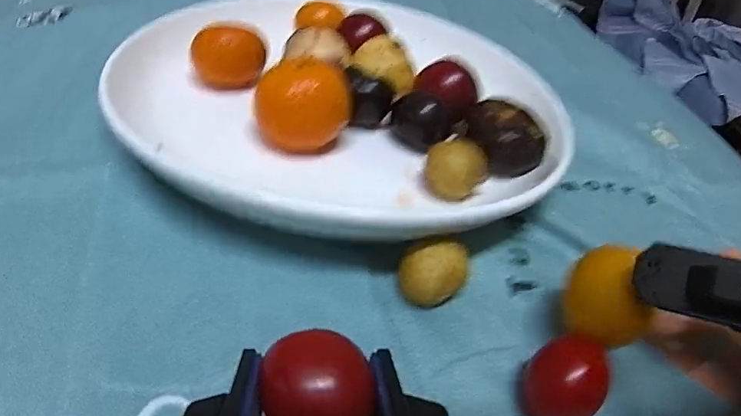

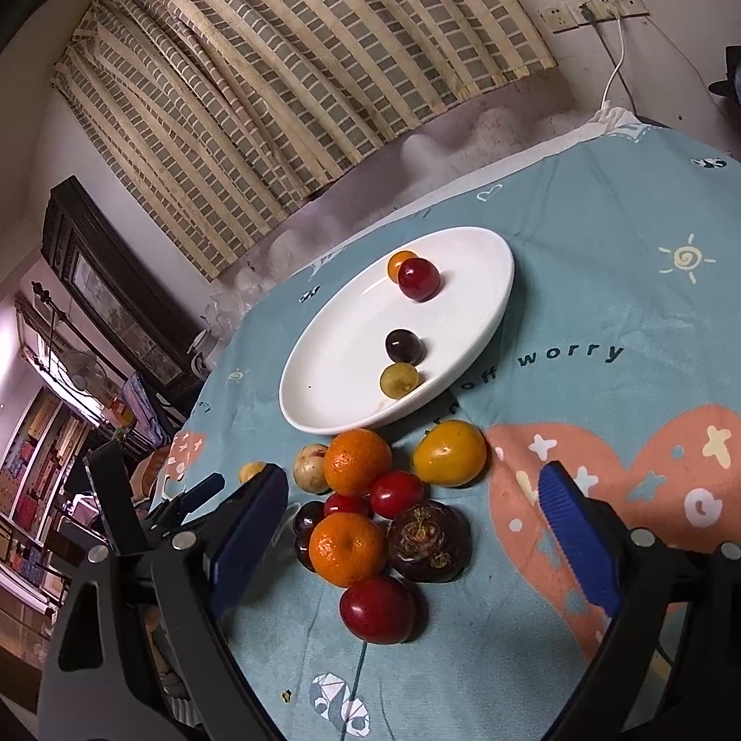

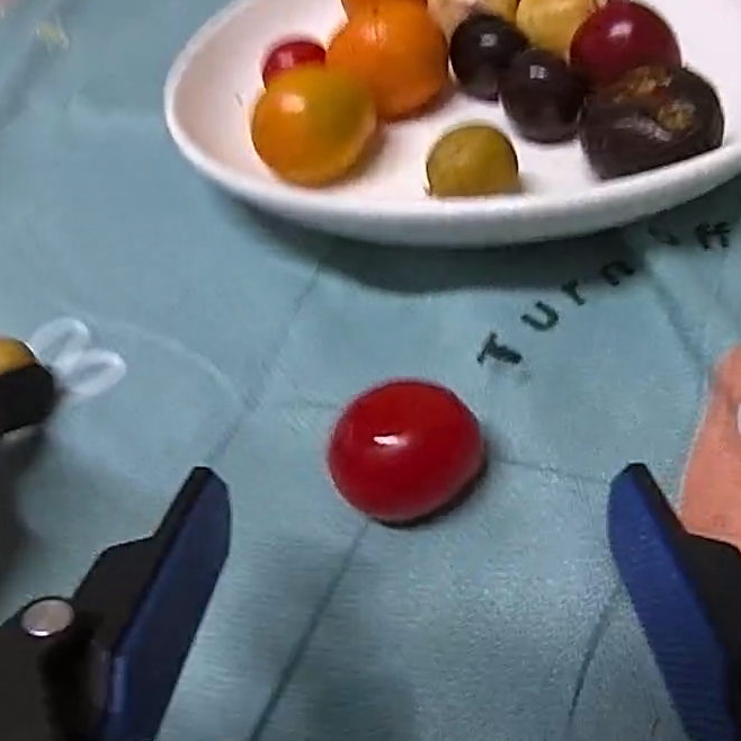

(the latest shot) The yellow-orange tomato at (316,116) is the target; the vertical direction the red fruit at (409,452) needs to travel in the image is up.
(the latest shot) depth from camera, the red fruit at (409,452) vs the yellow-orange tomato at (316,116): closer
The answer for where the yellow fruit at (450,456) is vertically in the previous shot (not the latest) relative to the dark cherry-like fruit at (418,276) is down.
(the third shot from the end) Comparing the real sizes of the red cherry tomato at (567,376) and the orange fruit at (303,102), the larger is the orange fruit.
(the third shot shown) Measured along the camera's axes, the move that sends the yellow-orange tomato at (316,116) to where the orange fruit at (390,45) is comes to 2.2cm to the right, 3.1cm up and 1.8cm forward.
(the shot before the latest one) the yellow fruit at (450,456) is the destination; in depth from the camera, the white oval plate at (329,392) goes closer
